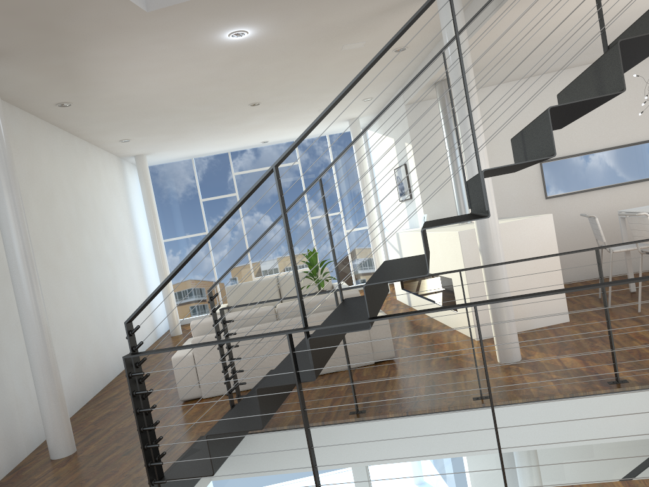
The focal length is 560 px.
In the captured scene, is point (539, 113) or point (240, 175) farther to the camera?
point (240, 175)

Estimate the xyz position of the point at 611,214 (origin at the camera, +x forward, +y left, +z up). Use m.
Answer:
(5.85, -2.99, 0.46)

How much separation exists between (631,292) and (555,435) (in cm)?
259

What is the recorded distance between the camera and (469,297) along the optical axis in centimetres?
426

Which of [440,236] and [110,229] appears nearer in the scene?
[440,236]

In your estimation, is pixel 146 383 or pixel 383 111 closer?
pixel 383 111

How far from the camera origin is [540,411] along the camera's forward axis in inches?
114

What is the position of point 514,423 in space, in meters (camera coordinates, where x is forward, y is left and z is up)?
(2.93, -0.99, -0.86)

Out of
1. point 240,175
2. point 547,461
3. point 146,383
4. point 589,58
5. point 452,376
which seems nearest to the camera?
point 452,376

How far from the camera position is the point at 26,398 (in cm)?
363

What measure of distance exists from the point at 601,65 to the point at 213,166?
6.92 metres

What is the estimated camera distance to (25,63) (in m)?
3.51

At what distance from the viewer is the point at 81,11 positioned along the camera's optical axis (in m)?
2.94

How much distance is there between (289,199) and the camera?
336 inches

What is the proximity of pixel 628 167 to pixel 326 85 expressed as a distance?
326cm

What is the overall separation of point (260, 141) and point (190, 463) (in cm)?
610

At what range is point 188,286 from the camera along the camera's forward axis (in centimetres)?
844

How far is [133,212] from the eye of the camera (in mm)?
7381

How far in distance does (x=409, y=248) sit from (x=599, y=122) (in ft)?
7.69

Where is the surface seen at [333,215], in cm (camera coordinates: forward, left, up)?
(860, -13, 65)

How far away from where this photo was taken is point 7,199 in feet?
10.7

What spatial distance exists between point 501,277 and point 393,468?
157 cm

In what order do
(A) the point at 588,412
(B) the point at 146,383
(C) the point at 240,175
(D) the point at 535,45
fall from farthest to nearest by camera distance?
(C) the point at 240,175
(B) the point at 146,383
(D) the point at 535,45
(A) the point at 588,412
